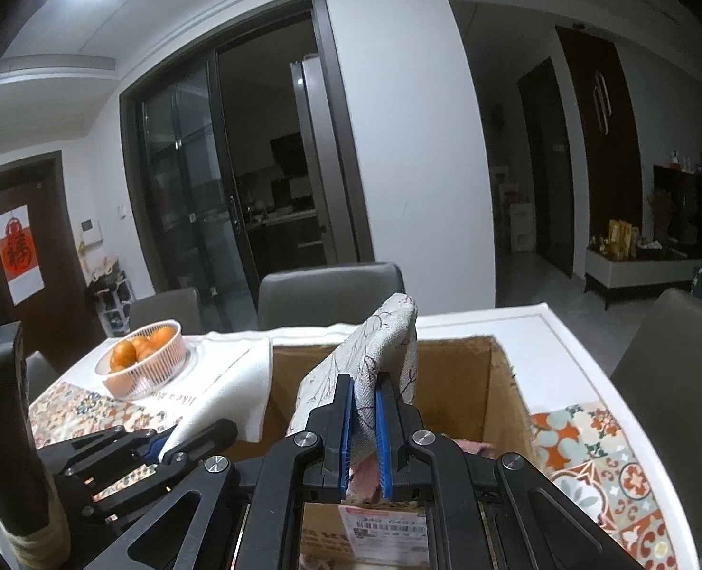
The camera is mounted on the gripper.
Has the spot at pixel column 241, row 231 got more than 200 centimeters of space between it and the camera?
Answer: nope
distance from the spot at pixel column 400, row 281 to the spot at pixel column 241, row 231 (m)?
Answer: approx. 1.251 meters
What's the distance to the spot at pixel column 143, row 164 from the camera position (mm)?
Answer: approx. 1529 millimeters
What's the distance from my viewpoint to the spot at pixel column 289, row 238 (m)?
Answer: approx. 3.506 meters
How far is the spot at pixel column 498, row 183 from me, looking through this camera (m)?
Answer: approx. 3.135 meters
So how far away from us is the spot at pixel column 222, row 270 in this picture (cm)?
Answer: approx. 174.3 centimeters
